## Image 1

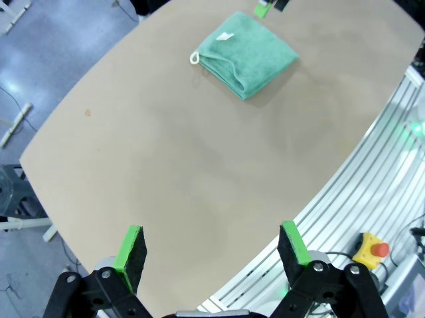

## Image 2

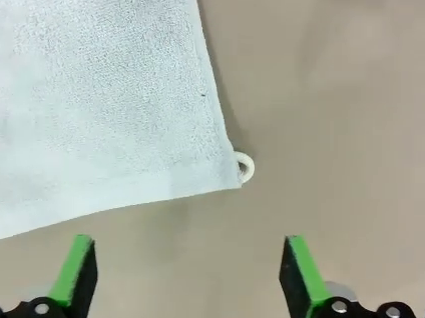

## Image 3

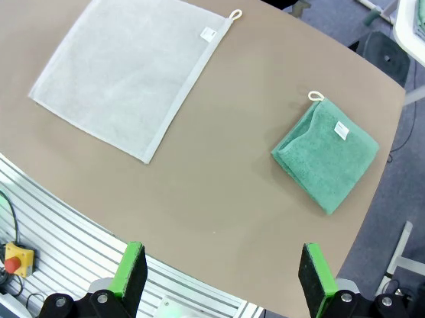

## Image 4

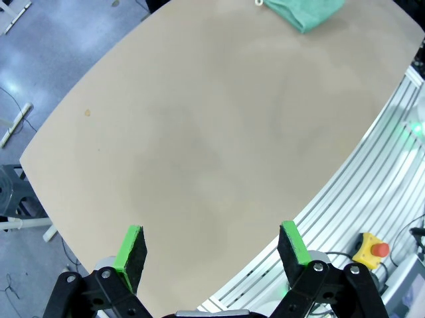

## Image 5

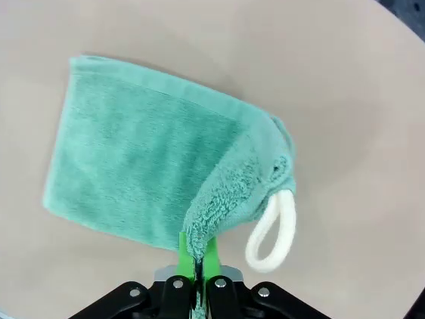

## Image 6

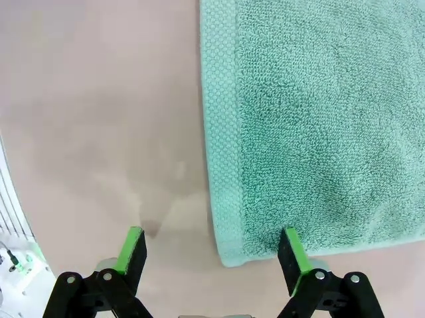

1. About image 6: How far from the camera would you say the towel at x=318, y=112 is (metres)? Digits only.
0.112
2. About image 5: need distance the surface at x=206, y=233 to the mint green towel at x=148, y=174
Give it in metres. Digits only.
0.156
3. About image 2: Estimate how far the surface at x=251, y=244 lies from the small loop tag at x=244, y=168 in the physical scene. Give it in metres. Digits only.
0.060
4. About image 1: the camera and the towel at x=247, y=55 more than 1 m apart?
no
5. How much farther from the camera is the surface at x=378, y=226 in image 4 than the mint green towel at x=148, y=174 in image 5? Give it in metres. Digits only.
0.286
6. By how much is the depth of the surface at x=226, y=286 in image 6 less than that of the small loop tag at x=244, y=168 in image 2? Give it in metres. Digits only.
0.054
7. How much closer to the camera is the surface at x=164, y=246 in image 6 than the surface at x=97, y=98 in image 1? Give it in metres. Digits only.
0.379
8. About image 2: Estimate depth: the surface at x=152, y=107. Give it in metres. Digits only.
0.195
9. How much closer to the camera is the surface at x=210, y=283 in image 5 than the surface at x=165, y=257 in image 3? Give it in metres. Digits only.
0.402
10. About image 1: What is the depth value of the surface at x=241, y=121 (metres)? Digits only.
0.488
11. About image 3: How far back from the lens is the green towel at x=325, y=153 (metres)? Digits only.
0.502
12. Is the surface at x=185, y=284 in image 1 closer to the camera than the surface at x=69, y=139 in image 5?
no
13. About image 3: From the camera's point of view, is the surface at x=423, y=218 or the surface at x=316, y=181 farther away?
surface at x=423, y=218
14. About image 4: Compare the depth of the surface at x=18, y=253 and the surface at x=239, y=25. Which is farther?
surface at x=18, y=253
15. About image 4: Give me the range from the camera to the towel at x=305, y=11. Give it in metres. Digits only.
0.475
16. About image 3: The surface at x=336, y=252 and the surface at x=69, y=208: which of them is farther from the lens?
surface at x=69, y=208
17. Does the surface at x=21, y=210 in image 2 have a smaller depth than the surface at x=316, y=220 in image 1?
yes
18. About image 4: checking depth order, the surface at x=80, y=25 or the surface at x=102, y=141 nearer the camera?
surface at x=102, y=141
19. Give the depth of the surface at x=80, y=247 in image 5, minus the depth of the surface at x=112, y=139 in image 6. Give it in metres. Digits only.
0.158
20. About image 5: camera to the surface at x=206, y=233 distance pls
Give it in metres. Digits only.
0.126
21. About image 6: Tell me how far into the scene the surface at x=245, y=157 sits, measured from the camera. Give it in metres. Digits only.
0.123
